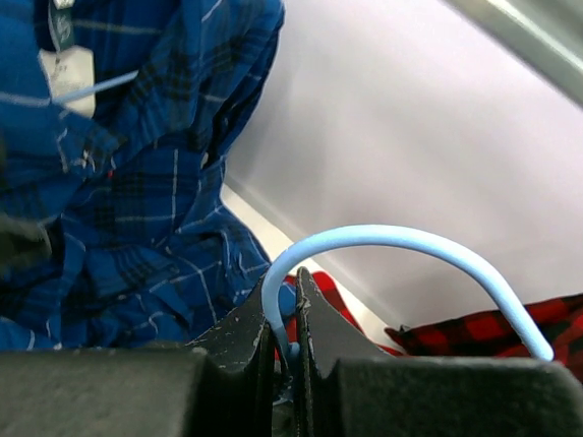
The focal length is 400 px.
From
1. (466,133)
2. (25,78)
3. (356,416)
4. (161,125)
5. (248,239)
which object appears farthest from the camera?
(248,239)

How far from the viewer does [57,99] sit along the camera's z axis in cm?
28.0

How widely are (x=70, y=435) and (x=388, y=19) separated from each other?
504 mm

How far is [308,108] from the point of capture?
57.4 centimetres

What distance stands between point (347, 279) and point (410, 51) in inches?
14.77

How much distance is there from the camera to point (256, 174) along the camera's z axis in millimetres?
690

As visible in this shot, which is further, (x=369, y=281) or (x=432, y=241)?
(x=369, y=281)

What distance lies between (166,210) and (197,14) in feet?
0.97

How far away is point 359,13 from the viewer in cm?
46.8

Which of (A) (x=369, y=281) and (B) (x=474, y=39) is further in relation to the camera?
(A) (x=369, y=281)

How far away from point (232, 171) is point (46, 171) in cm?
45.0

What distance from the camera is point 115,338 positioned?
0.43 metres

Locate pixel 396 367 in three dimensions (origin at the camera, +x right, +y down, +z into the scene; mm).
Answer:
(9, 13, 33)

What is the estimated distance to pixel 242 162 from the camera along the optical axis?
27.32 inches

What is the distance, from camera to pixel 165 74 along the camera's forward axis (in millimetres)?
310

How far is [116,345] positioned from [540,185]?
515mm

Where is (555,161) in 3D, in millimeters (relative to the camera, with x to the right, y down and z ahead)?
(295, -64, 438)

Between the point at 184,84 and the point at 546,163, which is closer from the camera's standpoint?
the point at 184,84

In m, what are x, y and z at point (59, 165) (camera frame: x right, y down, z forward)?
(-0.154, -0.036, 0.265)

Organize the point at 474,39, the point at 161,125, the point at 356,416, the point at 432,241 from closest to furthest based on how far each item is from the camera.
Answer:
the point at 356,416, the point at 432,241, the point at 161,125, the point at 474,39

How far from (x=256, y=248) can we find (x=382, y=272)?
0.21 m

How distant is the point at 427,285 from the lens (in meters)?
0.62

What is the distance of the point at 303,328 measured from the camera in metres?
0.09
